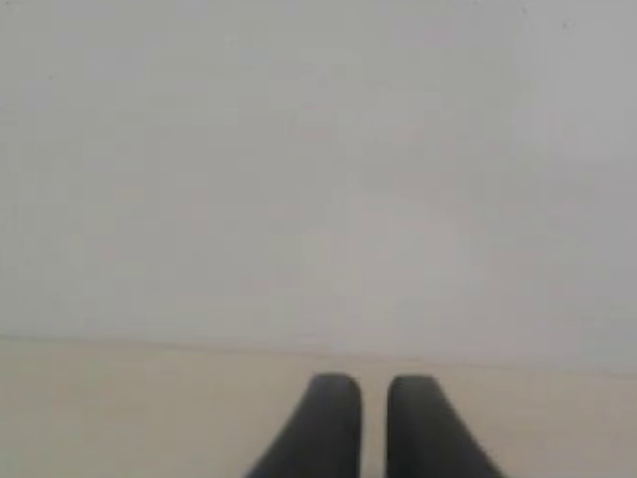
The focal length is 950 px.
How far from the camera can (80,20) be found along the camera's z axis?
2.042 feet

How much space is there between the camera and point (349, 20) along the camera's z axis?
0.633m

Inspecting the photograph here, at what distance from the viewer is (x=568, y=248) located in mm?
703

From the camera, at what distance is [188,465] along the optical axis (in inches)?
22.75

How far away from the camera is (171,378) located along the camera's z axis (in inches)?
26.80

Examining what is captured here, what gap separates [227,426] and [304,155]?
0.190 m

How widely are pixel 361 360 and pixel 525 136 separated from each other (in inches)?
8.27

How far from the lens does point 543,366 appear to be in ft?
2.432

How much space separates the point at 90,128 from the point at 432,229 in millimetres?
248

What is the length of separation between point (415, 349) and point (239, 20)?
280 millimetres

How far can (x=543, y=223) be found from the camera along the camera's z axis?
0.694 metres

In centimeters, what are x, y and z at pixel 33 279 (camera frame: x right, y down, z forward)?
(-19.8, 2.8, 68.7)

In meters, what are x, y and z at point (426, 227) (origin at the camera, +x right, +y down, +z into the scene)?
(0.079, -0.008, 0.690)

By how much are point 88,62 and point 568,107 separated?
327 millimetres

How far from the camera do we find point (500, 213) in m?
0.689

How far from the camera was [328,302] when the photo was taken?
0.708 meters

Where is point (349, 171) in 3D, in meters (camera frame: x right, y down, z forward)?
(0.022, -0.048, 0.670)

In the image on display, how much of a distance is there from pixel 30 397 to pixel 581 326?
1.319 ft
